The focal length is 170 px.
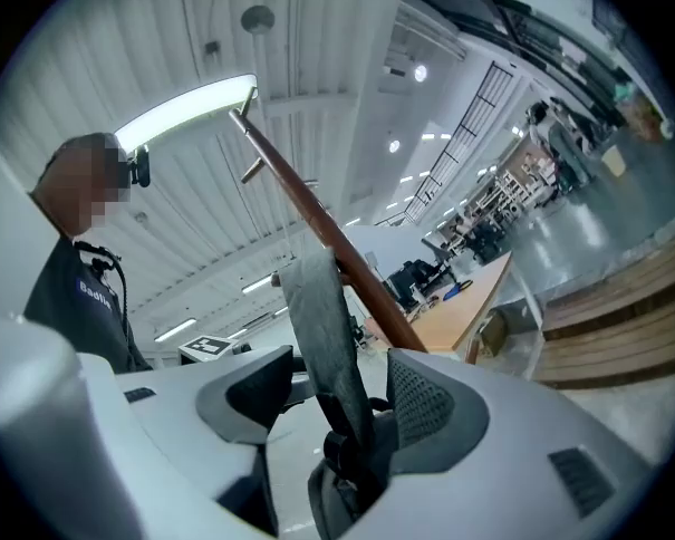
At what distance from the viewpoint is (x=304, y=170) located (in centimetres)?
203.0

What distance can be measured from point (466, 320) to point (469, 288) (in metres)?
0.49

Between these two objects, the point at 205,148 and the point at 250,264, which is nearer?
the point at 205,148

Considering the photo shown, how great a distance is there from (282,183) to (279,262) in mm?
3550

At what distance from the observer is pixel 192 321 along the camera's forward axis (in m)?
2.70

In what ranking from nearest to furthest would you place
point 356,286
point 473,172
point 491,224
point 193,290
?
1. point 356,286
2. point 193,290
3. point 491,224
4. point 473,172

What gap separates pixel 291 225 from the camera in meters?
2.84

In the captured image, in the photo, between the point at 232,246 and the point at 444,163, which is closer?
the point at 232,246

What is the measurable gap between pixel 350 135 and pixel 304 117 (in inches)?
22.54

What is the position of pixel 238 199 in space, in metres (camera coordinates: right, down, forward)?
(-1.216, -0.868, 1.817)

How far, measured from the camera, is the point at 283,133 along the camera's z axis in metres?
1.45

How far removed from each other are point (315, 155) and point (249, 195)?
976mm

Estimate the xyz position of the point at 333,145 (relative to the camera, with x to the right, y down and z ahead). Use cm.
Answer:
(-6.4, -161.7, 190.7)

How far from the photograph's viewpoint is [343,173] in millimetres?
2197

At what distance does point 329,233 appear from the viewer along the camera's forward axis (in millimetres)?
201

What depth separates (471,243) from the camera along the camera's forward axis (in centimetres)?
322.7

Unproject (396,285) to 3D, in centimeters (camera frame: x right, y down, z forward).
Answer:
(142.3, 36.2, 391.9)

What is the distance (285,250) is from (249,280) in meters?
1.06

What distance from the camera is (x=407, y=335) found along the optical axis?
0.543ft

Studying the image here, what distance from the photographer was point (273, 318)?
4.81 meters

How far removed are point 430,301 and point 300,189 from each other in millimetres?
1450

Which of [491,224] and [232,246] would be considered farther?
[491,224]

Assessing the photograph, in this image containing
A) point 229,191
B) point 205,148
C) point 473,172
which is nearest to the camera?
point 205,148
